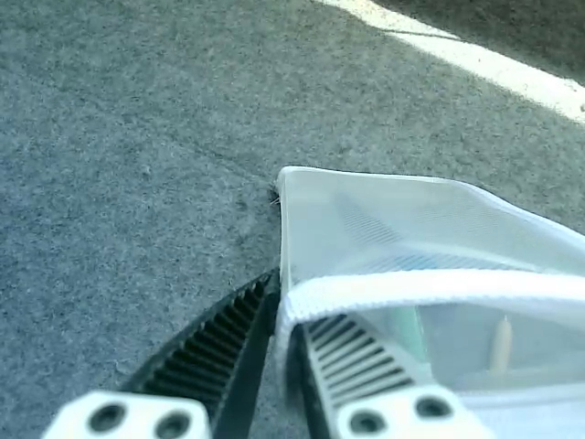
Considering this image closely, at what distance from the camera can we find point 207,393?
85mm

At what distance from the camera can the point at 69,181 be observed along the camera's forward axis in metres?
0.291

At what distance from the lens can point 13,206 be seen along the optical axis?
283 millimetres

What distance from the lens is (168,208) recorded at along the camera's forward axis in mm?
288

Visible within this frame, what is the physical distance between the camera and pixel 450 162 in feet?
1.020

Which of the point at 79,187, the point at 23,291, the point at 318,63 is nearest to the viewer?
the point at 23,291

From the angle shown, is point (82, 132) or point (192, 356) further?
point (82, 132)

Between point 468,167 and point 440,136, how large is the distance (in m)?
0.032

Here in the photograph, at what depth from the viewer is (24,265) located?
0.271 meters

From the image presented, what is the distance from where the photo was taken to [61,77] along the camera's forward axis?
31.7cm

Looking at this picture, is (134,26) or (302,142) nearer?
(302,142)

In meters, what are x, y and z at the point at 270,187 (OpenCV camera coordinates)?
(-0.016, -0.023, 0.297)

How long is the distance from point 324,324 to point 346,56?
284 mm

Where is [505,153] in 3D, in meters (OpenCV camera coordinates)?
(0.163, -0.051, 0.316)

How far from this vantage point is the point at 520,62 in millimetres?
344

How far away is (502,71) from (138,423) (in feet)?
1.213

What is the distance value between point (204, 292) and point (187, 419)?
0.203 metres

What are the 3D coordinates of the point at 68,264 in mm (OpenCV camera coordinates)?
(-148, 30, 273)

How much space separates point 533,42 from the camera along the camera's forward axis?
351 mm

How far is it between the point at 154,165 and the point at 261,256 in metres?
0.103

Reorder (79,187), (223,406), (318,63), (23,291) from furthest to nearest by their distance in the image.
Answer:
(318,63) → (79,187) → (23,291) → (223,406)

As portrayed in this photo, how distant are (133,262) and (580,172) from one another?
1.094ft
